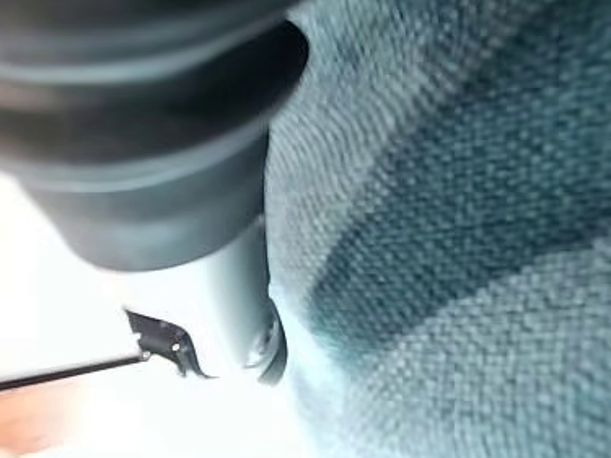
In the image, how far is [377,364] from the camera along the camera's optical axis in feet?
0.262

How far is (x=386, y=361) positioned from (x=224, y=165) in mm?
39

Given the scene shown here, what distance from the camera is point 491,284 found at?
0.065 m

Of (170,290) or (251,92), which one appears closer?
(251,92)

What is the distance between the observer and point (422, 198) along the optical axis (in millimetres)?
69

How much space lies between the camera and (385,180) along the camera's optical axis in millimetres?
72

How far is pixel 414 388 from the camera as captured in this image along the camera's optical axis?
0.077 m

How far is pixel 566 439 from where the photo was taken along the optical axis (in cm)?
6.1

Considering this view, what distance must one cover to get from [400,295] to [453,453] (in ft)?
0.078

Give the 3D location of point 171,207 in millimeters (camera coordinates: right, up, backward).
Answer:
(-17, 3, -64)

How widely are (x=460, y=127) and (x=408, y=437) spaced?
1.89 inches

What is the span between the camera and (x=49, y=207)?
6.2 centimetres

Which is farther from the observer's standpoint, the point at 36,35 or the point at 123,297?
the point at 123,297

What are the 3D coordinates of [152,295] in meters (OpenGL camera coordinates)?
(-0.023, -0.010, -0.081)

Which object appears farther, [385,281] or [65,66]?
[385,281]

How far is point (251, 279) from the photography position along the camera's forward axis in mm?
85

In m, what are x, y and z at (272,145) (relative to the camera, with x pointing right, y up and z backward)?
(-0.005, 0.014, -0.084)

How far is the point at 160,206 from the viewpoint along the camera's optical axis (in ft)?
0.209

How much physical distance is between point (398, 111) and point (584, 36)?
2.3 centimetres

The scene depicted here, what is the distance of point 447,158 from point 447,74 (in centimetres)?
1.2
